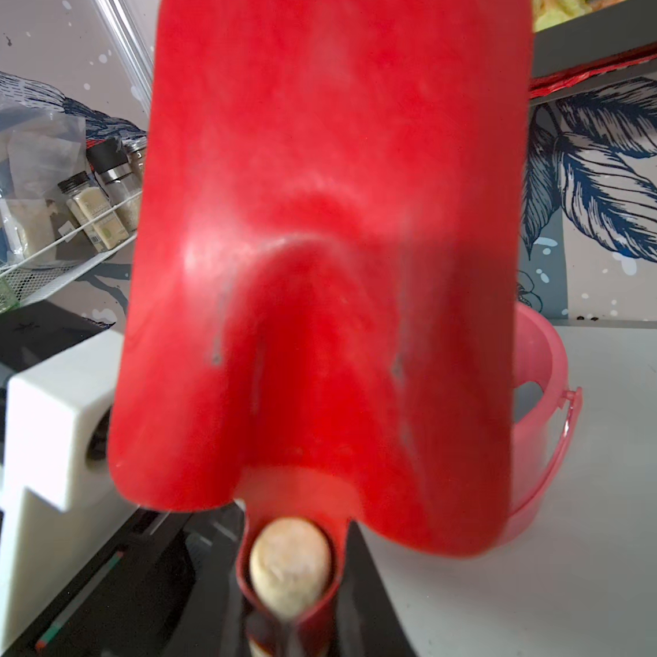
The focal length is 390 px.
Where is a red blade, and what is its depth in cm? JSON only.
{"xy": [257, 253], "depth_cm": 5.6}
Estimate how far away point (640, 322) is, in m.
0.557
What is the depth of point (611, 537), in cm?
36.3
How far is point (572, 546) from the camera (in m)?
0.368
